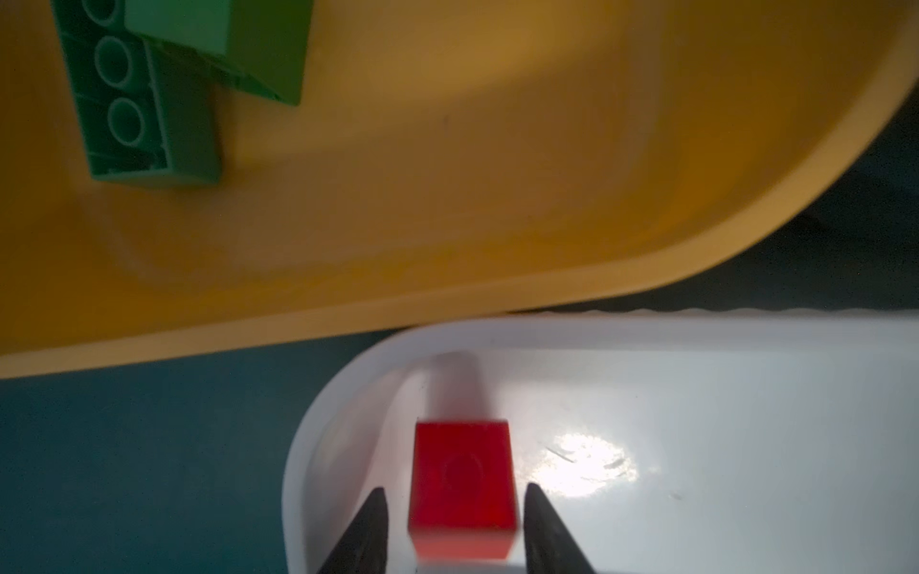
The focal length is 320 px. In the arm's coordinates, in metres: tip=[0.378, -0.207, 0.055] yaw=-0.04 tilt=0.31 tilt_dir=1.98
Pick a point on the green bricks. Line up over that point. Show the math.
Green bricks: at (150, 109)
Spot straight below the gripper: (450, 502)
Error right in the picture ≈ -0.099 m
Error up in the picture ≈ 0.109 m
Picture right, in the arm's axes = (cos(yaw), sin(yaw)) = (cos(-0.04), sin(-0.04)) = (0.999, -0.040)
Picture up, in the arm's axes = (-sin(yaw), cos(yaw)) = (0.040, 0.999)
Move = error right · picture right + error up · picture up = -0.099 · (0.999, -0.040) + 0.109 · (0.040, 0.999) = (-0.095, 0.113) m
Target = tip + move = (0.378, -0.207) + (-0.095, 0.113) = (0.283, -0.094) m
Length of the move = √((-0.095)² + 0.113²) = 0.148 m
Lined up to begin with (within 0.02 m)? 0.148 ≥ 0.02, so no
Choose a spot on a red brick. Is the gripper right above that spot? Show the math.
Red brick: at (463, 472)
Spot straight below the gripper: (450, 502)
Error right in the picture ≈ 0.004 m
Error up in the picture ≈ 0.007 m
Picture right, in the arm's axes = (cos(yaw), sin(yaw)) = (cos(-0.04), sin(-0.04)) = (0.999, -0.040)
Picture up, in the arm's axes = (-sin(yaw), cos(yaw)) = (0.040, 0.999)
Move = error right · picture right + error up · picture up = 0.004 · (0.999, -0.040) + 0.007 · (0.040, 0.999) = (0.004, 0.007) m
Target = tip + move = (0.378, -0.207) + (0.004, 0.007) = (0.382, -0.200) m
Length of the move = √(0.004² + 0.007²) = 0.008 m
Lined up (within 0.02 m)? 0.008 < 0.02, so yes
